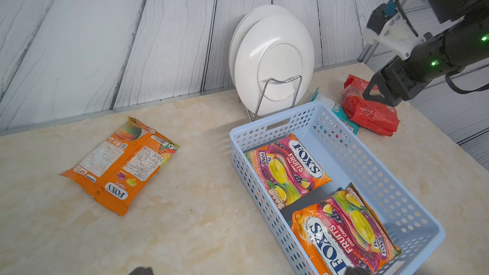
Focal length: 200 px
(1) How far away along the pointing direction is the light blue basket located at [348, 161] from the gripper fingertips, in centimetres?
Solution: About 34.3 cm.
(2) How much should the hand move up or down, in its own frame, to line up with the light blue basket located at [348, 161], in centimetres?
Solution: Move the gripper 13.2 cm down.
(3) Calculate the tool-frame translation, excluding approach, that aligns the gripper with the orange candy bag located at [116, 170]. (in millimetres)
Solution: Go 232 mm to the left and 106 mm down.
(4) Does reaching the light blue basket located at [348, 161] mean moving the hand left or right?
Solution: Right, as far as I can tell.
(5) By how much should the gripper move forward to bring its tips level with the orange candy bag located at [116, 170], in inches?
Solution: Close to 10.4 in.
